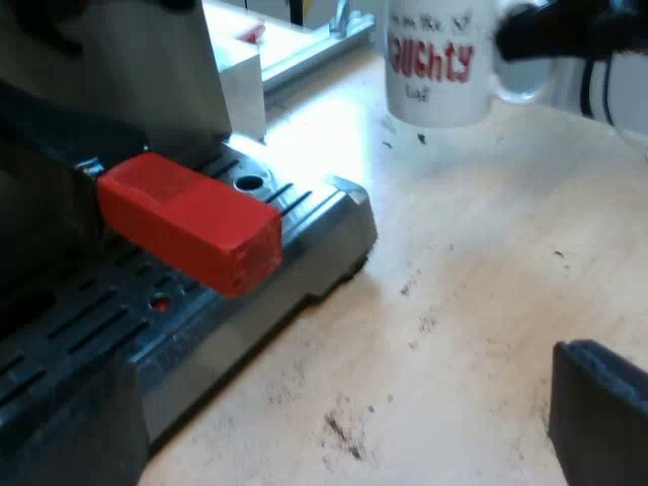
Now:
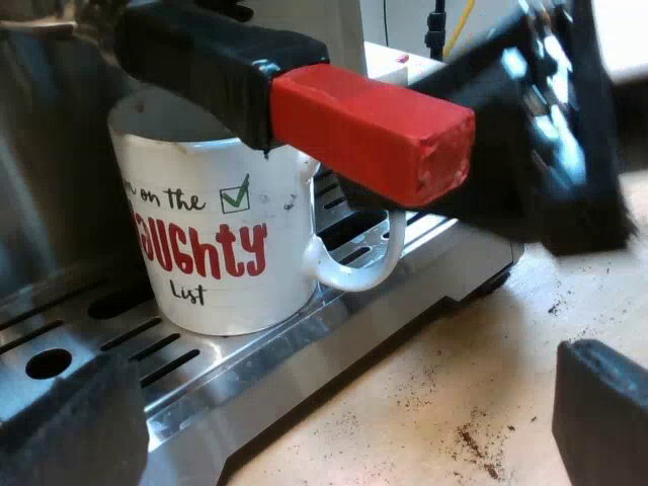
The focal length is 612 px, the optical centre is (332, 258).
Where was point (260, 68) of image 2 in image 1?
[84, 171]
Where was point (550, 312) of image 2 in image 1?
[402, 292]
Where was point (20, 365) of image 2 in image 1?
out of view
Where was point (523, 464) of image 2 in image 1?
[382, 441]
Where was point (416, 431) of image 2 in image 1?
[288, 425]
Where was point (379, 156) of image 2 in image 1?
[199, 258]
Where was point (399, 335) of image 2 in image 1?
[269, 333]
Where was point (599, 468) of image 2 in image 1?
on the gripper
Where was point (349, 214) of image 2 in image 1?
hidden
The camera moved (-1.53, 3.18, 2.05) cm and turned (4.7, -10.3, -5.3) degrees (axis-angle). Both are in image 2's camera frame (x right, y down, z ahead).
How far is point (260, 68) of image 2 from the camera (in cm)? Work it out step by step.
Same point in image 1: (84, 171)
Lens distortion: small
Without the rotation = (84, 171) rotated by (-4.7, 10.3, 5.3) degrees = (212, 209)
Disparity in y = 209 - 68 = 141 px
Pixels from centre = 209 - 258 = -49 px
Depth = (focal length * move down - pixels from centre * move ahead) / disparity = (612 * 3.18 - (-49) * 2.05) / 141 = (1946.16 - (-100.45)) / 141 = 2046.61 / 141 = 14.5 cm
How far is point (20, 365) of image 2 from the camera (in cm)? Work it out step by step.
Same point in image 1: out of view, so can't triangulate
Estimated depth ~ 26.7 cm
